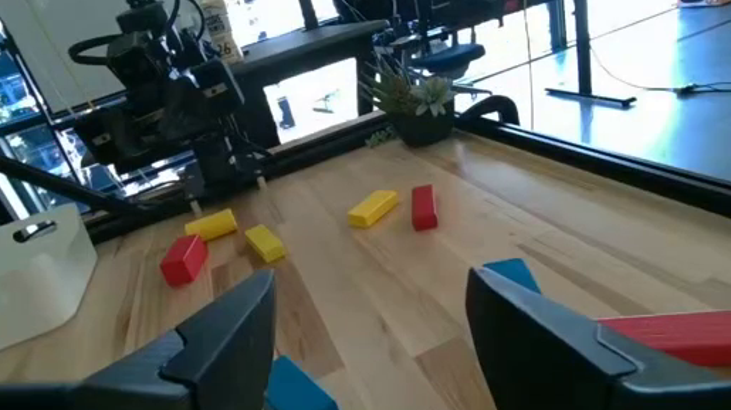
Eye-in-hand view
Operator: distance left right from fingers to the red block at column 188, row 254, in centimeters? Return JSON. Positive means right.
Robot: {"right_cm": -17.2}
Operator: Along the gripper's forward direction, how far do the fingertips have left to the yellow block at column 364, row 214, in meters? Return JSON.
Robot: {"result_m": 0.380}
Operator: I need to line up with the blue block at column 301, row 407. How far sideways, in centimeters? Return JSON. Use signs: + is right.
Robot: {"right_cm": -2.9}
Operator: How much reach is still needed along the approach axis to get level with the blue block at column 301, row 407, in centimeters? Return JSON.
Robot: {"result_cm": 11.5}
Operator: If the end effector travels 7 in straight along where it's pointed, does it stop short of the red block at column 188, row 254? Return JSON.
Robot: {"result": true}
